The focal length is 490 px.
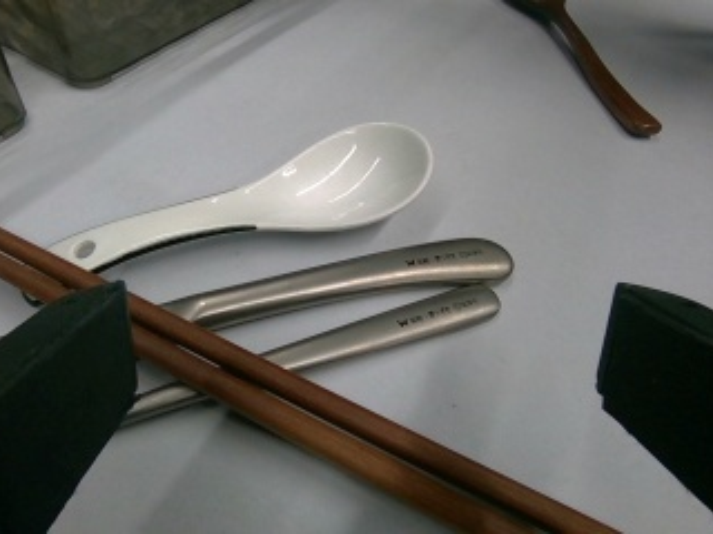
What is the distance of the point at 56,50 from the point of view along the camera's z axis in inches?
7.12

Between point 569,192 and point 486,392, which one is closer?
point 486,392

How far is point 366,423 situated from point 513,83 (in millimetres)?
208

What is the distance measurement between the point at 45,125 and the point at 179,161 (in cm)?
5.4

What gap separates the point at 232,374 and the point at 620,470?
107mm

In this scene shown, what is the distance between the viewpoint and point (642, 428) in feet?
0.26

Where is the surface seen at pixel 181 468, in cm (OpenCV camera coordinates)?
(-4.2, 4.9, 11.3)

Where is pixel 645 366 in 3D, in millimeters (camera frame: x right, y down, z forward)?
(45, 16, 79)

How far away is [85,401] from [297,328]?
7.9 cm

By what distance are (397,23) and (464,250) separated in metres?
0.17

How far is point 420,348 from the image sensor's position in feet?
0.48

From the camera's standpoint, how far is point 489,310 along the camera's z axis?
0.512 ft

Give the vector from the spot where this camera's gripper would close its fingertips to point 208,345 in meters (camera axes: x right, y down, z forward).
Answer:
(-0.039, 0.012, 0.004)

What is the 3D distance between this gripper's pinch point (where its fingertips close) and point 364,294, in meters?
0.04

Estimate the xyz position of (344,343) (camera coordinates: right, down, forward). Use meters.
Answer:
(-0.004, 0.022, 0.138)

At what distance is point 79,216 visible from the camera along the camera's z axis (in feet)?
0.50

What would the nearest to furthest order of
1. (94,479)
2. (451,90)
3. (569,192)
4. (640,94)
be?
(94,479) → (569,192) → (451,90) → (640,94)

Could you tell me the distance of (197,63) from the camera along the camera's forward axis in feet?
0.71

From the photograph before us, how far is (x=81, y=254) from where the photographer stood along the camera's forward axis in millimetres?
132

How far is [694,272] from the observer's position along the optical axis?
0.19 meters

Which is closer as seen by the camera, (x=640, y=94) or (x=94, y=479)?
(x=94, y=479)

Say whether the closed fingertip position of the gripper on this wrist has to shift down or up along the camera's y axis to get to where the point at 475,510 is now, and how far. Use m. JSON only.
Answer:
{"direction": "down", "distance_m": 0.048}

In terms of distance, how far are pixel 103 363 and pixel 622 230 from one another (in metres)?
0.19

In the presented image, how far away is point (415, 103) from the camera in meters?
0.23

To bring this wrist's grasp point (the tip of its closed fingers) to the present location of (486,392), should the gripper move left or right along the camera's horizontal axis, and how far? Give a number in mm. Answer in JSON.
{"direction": "right", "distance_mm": 36}

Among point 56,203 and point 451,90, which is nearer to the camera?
point 56,203

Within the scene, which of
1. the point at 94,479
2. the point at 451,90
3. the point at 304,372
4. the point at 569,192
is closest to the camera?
the point at 94,479
